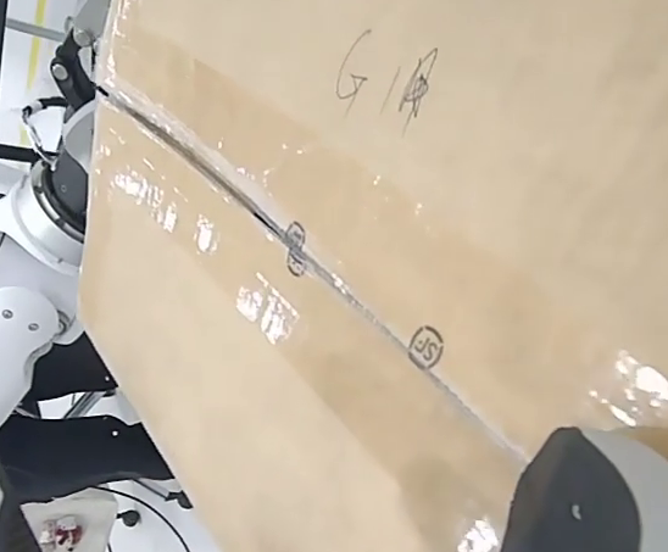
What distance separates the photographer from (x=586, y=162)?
0.387 ft

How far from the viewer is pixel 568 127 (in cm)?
12.2

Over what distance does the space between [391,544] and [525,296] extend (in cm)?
7.3

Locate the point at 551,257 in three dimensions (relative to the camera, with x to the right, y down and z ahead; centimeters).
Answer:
(4.4, -0.3, 12.1)

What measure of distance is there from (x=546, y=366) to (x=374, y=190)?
0.07 m

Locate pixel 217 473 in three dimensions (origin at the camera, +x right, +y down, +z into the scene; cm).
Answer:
(-4.4, 7.5, 20.8)

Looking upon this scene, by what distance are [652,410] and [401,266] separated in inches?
2.66

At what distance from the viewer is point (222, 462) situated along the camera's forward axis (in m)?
0.20

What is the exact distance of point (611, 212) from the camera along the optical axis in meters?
0.11

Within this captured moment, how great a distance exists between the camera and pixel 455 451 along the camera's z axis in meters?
0.13

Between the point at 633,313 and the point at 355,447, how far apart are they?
8.1cm

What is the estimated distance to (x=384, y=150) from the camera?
6.15 inches

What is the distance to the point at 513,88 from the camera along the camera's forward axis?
0.13 m

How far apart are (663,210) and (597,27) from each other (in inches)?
1.51

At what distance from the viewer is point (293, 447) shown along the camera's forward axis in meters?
0.18

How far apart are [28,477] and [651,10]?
96.7 cm

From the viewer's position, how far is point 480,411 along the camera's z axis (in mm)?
130

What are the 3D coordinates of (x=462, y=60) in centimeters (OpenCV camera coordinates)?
(2.9, -4.7, 14.2)
